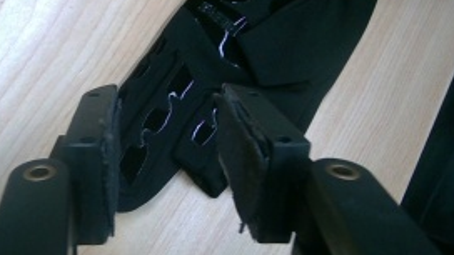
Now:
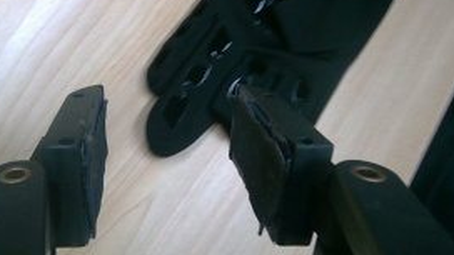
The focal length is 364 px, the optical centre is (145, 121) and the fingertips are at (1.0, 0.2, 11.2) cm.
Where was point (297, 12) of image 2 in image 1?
[265, 41]
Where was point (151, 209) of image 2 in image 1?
out of view
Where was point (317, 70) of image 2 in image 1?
[290, 104]
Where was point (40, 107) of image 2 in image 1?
out of view
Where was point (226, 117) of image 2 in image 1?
[190, 163]
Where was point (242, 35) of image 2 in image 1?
[205, 72]
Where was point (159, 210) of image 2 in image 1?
out of view
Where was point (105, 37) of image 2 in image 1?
[58, 82]
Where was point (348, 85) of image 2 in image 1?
[324, 116]
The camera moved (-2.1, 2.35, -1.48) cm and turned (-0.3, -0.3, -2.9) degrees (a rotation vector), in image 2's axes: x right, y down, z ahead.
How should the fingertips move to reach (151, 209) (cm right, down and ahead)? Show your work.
Same point in image 1: out of view, so can't triangulate
Depth by eye ≈ 19.0 cm
Right of the camera = (x − centre x) × depth ÷ focal length = (151 − 145) × 19.0 ÷ 364 = 0.3 cm
Down from the camera = (y − centre y) × depth ÷ focal length = (209 − 121) × 19.0 ÷ 364 = 4.6 cm
From the fingertips = (right, down, depth) − fingertips = (0.3, 4.6, 19.0) − (1.0, 0.2, 11.2) = (-0.7, 4.4, 7.8) cm
If I closed now, would that point be between the fingertips? no
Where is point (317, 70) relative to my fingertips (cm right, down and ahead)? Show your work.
Same point in image 1: (290, 104)
Lens distortion: small
With the camera's turn undone = (290, 104) rotated by (0.3, 0.3, 2.9) degrees = (293, 109)
Shift in y = 109 − 70 = 39 px
Pixels from centre = 109 − 121 = -12 px
Depth = (focal length × move down − pixels from centre × move ahead) ÷ shift = (364 × 2.35 − (-12) × (-1.48)) ÷ 39 = (855.4 − 17.76) ÷ 39 = 837.64 ÷ 39 = 21.5 cm
Right of the camera ≈ 10.3 cm
Down from the camera ≈ -3.1 cm
From the fingertips = (right, down, depth) − fingertips = (10.3, -3.1, 21.5) − (1.0, 0.2, 11.2) = (9.3, -3.3, 10.3) cm
If I closed now, would that point be between the fingertips? no
